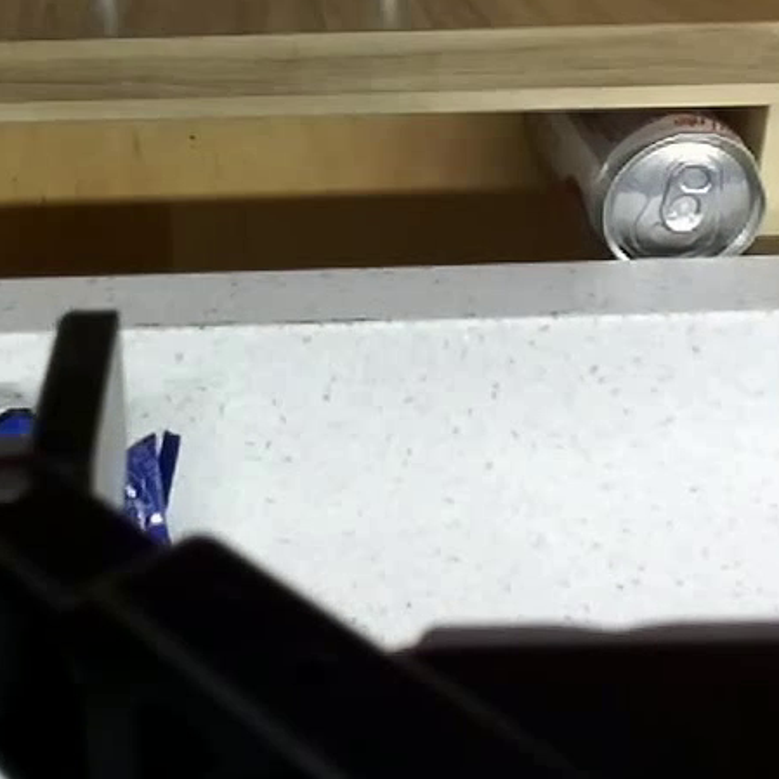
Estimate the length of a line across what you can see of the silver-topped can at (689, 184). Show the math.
Physical size ≈ 6.0 cm
Opposite edges: (575, 184), (762, 184)
Apparent size = 762 - 575 = 187 px
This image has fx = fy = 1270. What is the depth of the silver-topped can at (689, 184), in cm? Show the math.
Distance = focal length × physical size / apparent size = 1270 × 6.0 / 187 = 40.7 cm
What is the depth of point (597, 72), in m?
0.397
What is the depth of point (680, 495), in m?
0.401
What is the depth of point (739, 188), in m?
0.422
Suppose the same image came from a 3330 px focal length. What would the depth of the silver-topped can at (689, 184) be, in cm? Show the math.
Distance = focal length × physical size / apparent size = 3330 × 6.0 / 187 = 106.8 cm
